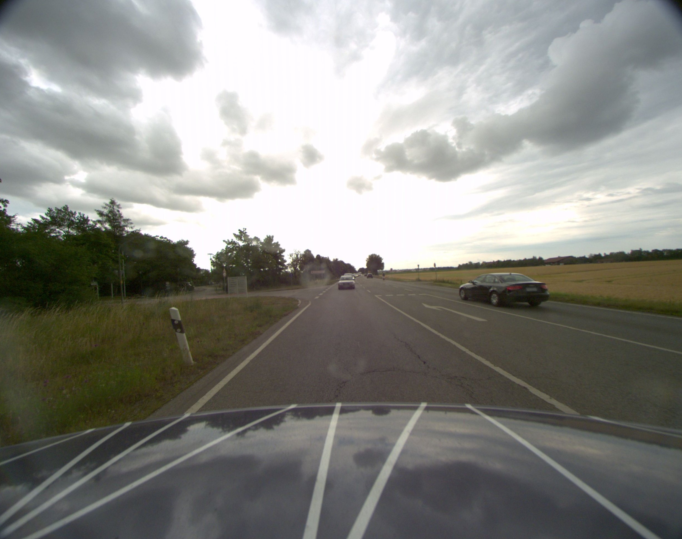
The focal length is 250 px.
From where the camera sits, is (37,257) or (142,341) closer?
(142,341)

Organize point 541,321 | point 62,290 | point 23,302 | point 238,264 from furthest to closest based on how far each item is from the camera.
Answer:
point 238,264
point 62,290
point 23,302
point 541,321

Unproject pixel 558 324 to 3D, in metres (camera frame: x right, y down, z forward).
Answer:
(6.47, 1.66, 7.51)

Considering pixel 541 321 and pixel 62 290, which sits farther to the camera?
pixel 62 290

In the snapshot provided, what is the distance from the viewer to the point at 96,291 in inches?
512

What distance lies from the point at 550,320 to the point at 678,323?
3.18 m

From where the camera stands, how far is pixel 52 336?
6396 mm

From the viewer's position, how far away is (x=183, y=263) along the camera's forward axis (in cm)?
5060

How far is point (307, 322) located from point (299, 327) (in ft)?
2.58

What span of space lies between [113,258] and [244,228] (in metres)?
16.2

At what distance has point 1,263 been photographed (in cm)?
943

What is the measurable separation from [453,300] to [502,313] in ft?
14.8

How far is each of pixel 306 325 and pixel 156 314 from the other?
6.47 m

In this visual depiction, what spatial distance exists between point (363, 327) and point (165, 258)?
55.5 metres

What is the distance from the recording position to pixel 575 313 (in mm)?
9205

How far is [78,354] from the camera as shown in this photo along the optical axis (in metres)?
5.56

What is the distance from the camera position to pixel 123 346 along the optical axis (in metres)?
6.04

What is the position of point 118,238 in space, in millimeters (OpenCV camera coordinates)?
(-35692, -4892, 40310)

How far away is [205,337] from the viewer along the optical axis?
24.6 feet

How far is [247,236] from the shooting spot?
1549 inches

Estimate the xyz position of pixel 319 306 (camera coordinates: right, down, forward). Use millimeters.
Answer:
(-1127, 2001, 13347)

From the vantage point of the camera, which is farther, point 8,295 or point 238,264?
point 238,264

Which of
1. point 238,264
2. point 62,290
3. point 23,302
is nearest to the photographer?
point 23,302
